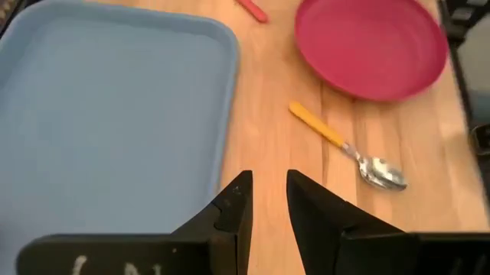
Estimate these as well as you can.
To hold on to the spoon near 380,174 with a single half-width crop, which side should I cut away, right or left?
=> left
If a spotlight crossed the photo starting at the right edge, would it light the tray near 118,72 after or before lighting the centre?
=> after
If the tray near 118,72 were nudged toward the picture's centre line, which way would it travel, right or left?
=> right
If you push the spoon near 380,174 sideways from its left side, as seen from the camera, does it move away from the gripper or toward the gripper?
=> away from the gripper
